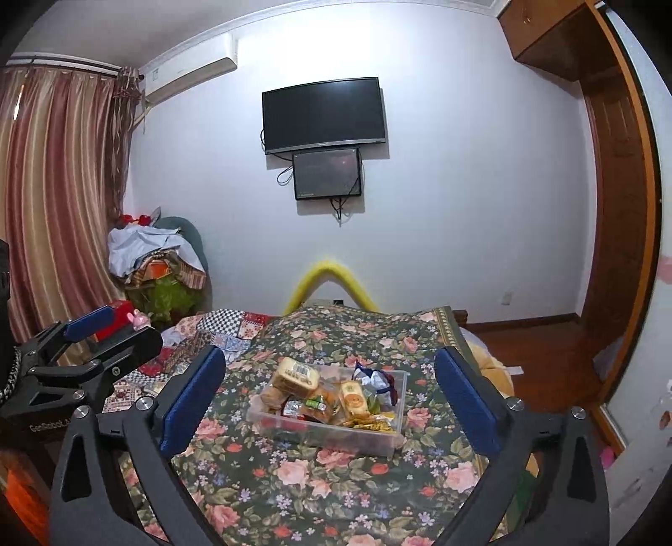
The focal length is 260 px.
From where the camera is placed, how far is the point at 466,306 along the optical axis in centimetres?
160.9

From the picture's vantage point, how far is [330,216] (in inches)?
61.61

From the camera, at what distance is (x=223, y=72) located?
1330mm

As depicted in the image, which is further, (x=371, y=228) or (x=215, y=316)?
(x=371, y=228)

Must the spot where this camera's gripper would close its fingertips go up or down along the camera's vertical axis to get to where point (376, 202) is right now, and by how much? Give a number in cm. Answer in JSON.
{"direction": "up", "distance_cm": 49.5}

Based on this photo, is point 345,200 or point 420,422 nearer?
point 420,422

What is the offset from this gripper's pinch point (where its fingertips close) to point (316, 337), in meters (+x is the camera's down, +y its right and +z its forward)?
(0.126, -0.034, 0.580)

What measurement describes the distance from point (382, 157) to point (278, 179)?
65.8cm

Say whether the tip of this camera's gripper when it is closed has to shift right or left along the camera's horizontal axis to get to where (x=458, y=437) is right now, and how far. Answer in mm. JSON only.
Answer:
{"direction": "right", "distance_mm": 222}

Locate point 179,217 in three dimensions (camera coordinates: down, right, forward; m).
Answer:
(-0.470, -1.132, 1.715)

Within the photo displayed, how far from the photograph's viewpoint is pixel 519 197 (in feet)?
4.295

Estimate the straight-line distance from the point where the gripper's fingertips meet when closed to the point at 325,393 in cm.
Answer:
32.0

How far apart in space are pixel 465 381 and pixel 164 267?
176.3 centimetres

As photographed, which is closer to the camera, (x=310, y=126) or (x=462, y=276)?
(x=310, y=126)

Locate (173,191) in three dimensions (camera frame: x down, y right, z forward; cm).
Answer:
(-67.1, -119.4, 166.5)

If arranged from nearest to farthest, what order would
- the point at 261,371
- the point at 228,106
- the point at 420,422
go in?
the point at 420,422 → the point at 261,371 → the point at 228,106

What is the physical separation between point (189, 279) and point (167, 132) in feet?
3.997

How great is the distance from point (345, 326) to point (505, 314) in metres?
1.451

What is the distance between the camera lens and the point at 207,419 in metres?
0.442

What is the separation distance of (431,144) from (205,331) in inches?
62.92

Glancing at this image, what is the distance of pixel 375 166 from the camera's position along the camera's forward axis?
1422 millimetres

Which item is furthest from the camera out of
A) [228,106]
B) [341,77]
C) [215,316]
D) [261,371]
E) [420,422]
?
[228,106]

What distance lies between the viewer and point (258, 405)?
408 mm

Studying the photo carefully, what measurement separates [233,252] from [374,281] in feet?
3.208

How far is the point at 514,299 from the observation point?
1.532 m

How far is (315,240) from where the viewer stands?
5.330 ft

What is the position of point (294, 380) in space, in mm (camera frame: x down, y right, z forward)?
(171, -57, 413)
